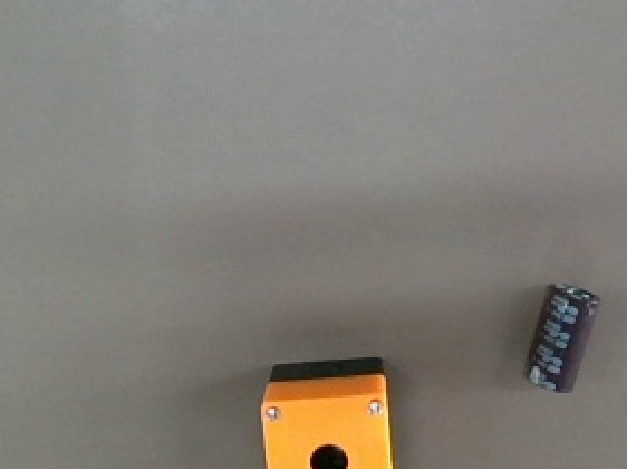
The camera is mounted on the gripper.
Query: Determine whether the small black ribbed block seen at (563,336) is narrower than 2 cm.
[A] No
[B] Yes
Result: [A] No
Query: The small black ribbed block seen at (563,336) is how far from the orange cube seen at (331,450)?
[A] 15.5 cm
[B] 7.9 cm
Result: [A] 15.5 cm
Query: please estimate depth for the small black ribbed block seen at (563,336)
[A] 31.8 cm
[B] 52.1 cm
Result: [B] 52.1 cm
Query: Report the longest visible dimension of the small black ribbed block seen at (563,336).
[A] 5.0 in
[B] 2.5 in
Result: [B] 2.5 in
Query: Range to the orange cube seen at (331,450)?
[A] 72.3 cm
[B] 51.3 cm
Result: [B] 51.3 cm
